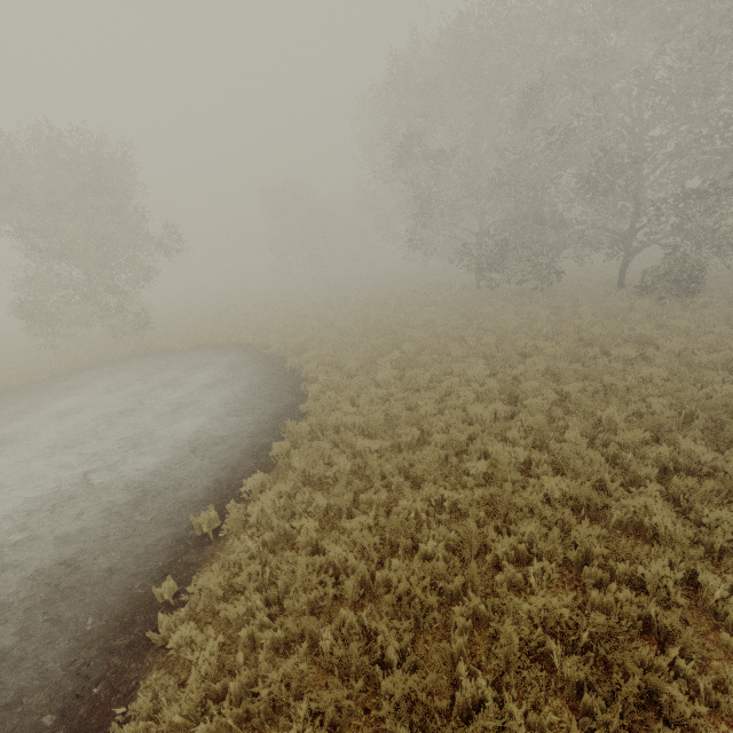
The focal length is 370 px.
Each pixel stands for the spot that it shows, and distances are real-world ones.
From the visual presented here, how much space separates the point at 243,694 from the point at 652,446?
26.7ft

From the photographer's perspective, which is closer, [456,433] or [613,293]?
[456,433]

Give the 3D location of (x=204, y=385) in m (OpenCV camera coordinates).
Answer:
(-6.46, 0.75, 14.61)

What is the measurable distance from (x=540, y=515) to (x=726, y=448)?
4485 millimetres

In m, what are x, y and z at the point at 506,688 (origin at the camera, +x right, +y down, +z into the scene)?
(1.52, 3.50, 3.98)

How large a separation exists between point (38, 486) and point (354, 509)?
26.7 ft

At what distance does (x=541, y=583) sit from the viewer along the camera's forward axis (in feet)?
16.6

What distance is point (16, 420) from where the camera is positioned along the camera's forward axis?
13.2m

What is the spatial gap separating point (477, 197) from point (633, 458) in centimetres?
2173

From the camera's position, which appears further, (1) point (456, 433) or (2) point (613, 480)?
(1) point (456, 433)

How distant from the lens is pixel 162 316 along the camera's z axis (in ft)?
101

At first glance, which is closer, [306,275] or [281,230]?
[281,230]

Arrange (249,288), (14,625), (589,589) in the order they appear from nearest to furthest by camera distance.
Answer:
(589,589), (14,625), (249,288)

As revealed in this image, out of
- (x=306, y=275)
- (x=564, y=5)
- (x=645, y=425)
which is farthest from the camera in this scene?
(x=306, y=275)

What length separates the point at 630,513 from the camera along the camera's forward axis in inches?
223

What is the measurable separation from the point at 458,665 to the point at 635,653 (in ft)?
6.09

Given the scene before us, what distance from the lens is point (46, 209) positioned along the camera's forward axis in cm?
1741

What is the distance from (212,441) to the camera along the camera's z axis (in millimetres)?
10109

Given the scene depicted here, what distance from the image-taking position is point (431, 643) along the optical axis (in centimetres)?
439

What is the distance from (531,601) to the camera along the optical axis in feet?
14.1

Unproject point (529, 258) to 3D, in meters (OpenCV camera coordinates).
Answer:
(10.06, -6.67, 22.59)

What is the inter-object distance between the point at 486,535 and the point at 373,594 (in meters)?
2.03
